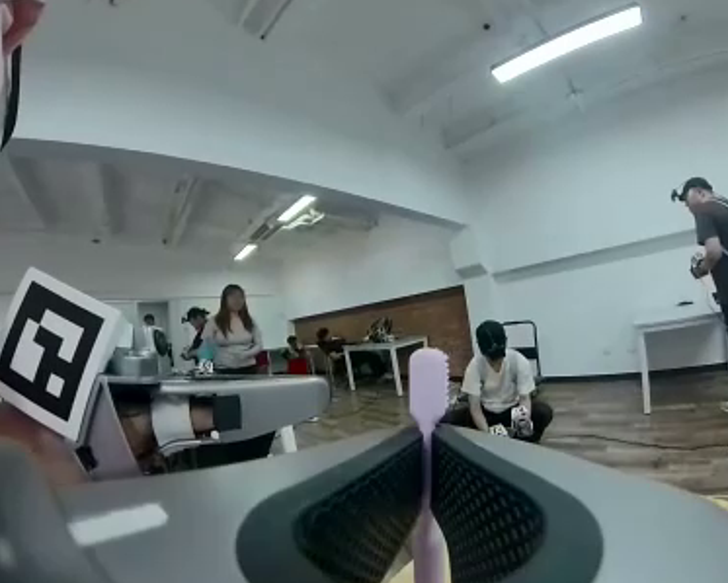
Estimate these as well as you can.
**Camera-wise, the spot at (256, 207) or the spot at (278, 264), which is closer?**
the spot at (256, 207)

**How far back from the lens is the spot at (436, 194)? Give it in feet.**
9.6 ft

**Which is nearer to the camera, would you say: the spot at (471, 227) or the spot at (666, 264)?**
the spot at (666, 264)

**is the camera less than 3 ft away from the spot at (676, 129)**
nope

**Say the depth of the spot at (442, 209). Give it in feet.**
9.7 ft

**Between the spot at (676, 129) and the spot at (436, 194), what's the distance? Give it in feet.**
8.3 ft

